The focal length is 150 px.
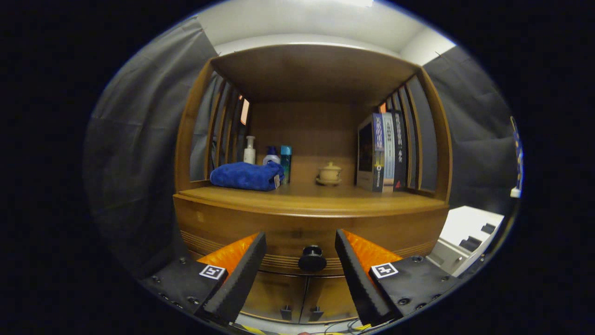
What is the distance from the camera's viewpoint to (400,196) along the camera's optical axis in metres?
0.327

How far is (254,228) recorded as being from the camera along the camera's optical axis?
0.233 metres

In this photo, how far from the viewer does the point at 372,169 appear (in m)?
0.417

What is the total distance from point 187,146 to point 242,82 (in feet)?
1.238

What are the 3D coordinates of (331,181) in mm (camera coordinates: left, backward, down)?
(-101, -519, 30)

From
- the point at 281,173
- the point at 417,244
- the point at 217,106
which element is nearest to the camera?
the point at 417,244

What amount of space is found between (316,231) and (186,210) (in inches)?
10.32

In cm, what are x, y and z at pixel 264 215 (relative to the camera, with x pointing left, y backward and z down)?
(6.0, -23.2, 7.8)

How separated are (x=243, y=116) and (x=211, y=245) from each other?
1.825 feet

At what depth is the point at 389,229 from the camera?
0.220 metres

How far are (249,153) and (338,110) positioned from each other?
44.4 cm

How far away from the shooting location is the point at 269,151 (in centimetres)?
58.9

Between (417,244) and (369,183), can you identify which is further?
(369,183)

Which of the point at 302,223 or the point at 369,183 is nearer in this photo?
the point at 302,223

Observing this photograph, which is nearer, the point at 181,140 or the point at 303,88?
the point at 181,140

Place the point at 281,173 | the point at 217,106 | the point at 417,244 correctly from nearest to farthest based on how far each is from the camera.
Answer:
the point at 417,244, the point at 217,106, the point at 281,173

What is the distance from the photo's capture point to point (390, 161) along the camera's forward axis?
0.394m

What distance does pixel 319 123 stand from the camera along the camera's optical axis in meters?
0.632

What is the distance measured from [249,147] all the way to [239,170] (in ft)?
0.799

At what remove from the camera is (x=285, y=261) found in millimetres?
223

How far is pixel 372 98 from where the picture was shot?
1.704ft

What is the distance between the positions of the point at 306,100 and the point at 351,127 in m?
0.249

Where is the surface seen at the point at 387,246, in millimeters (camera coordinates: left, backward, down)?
(-161, -222, 158)
